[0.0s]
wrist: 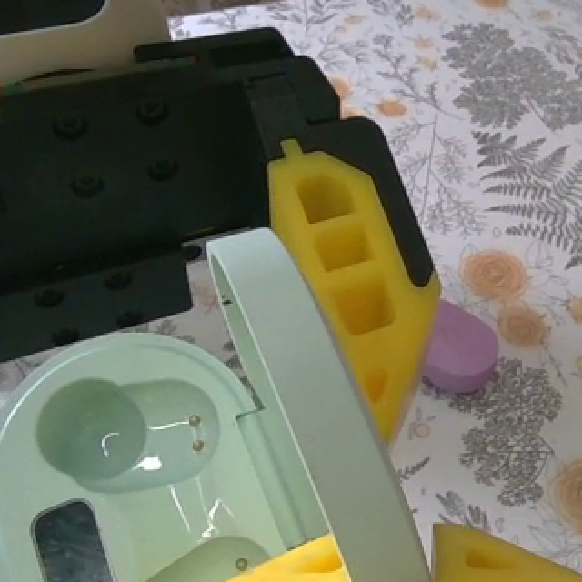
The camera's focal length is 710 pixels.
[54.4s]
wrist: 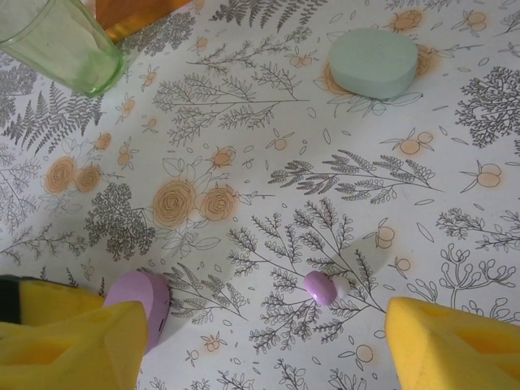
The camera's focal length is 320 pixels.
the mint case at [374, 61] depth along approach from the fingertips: 15.6 cm
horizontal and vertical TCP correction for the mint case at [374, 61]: 7.4 cm right / 6.4 cm up
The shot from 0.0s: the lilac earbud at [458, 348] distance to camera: 37.4 cm
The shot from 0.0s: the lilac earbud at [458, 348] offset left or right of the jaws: 3.7 cm right
